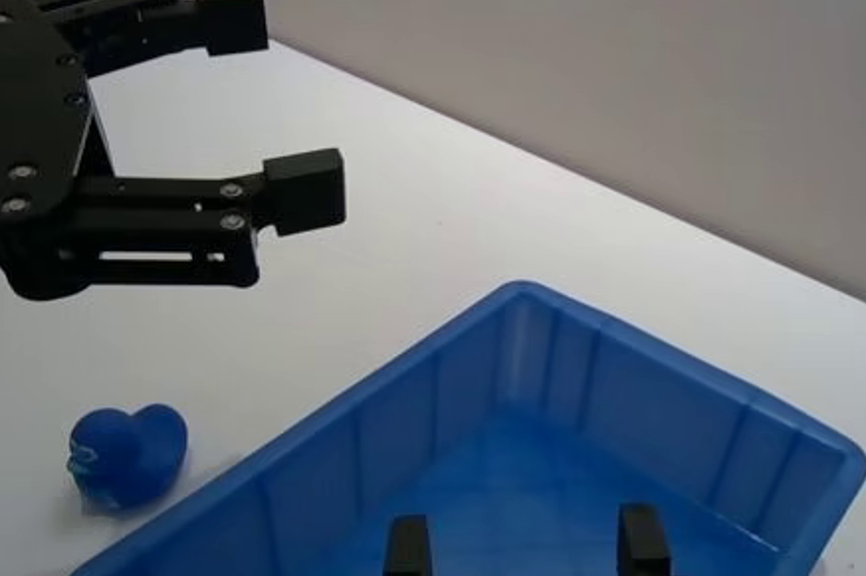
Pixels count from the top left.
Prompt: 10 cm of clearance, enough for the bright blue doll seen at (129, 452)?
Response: yep

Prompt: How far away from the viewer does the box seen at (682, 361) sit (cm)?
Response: 34.7 cm

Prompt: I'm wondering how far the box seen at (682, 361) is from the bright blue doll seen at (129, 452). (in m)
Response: 0.244 m

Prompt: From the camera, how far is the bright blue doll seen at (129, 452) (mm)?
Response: 334 mm

